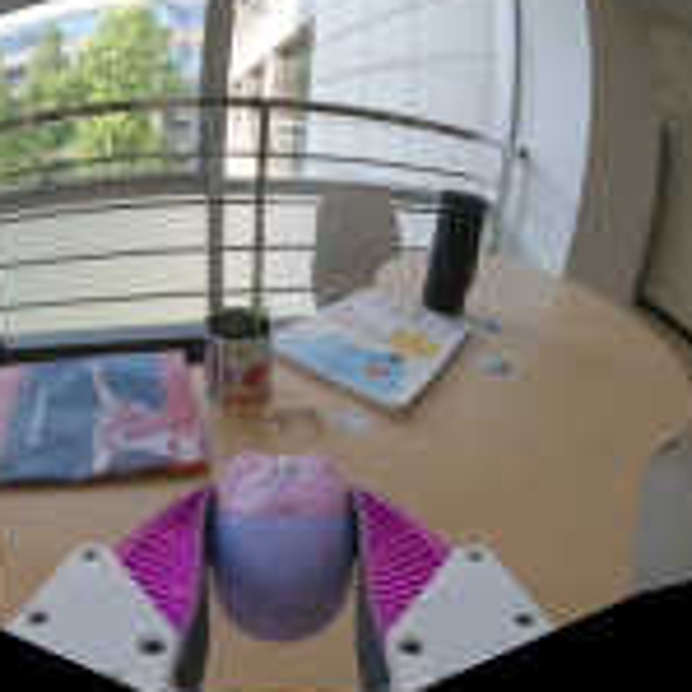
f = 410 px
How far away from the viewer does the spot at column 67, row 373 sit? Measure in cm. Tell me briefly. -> 39.6 centimetres.
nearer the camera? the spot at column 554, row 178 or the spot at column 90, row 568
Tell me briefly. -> I'd say the spot at column 90, row 568.
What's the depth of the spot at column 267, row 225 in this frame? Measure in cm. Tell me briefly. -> The camera is 168.8 centimetres from the spot at column 267, row 225.
